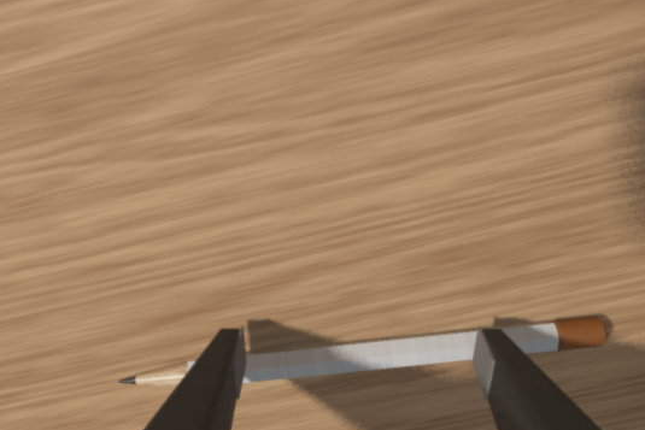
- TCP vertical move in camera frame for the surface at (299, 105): up
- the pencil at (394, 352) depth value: 16 centimeters
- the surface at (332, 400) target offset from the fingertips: left by 1 centimeter, down by 3 centimeters and forward by 1 centimeter
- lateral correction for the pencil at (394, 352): right by 1 centimeter
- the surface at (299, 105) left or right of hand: left
